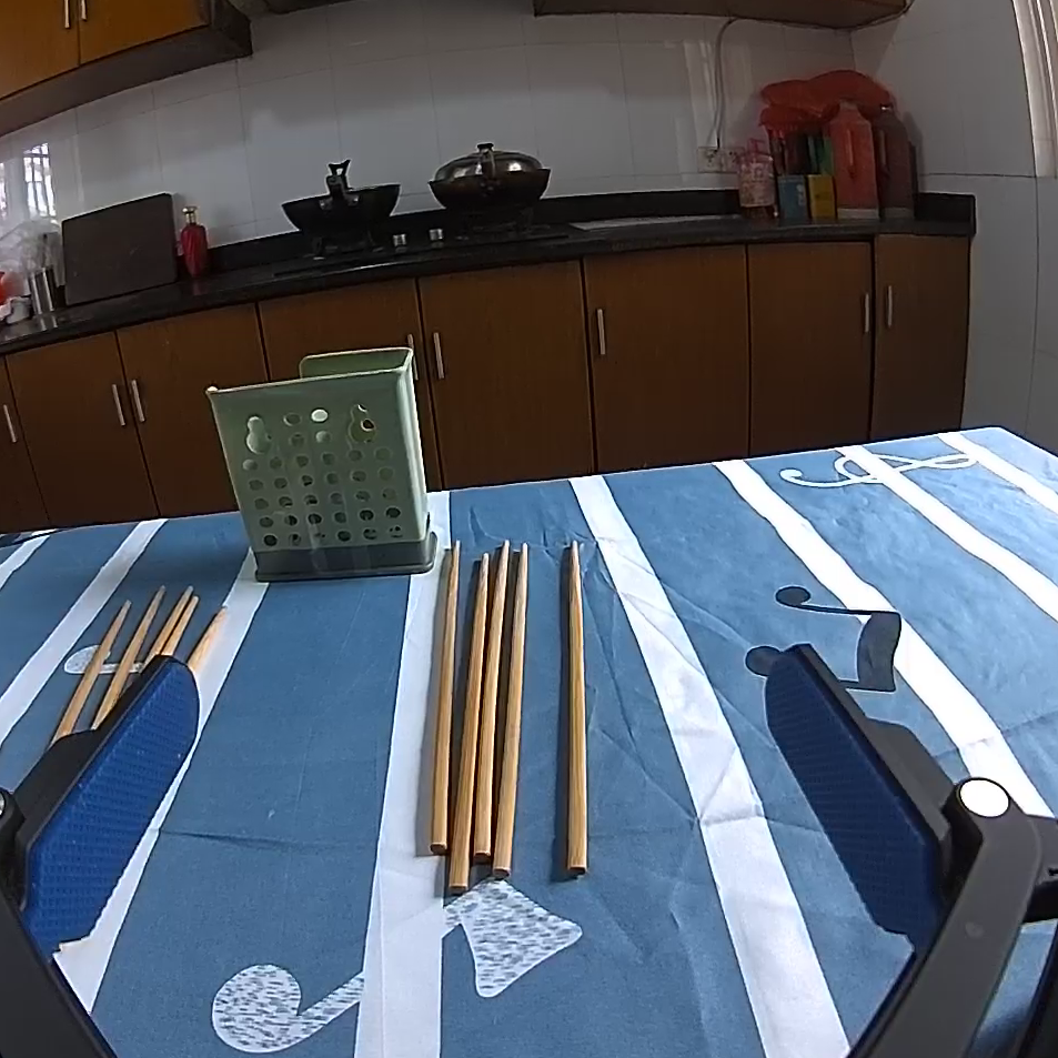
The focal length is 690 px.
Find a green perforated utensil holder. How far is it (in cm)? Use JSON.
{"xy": [321, 453], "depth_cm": 43.2}
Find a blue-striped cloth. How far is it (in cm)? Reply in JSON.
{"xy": [284, 974], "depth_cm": 18.8}
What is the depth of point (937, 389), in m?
1.656
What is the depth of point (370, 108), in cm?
186.4
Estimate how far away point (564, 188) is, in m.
1.981
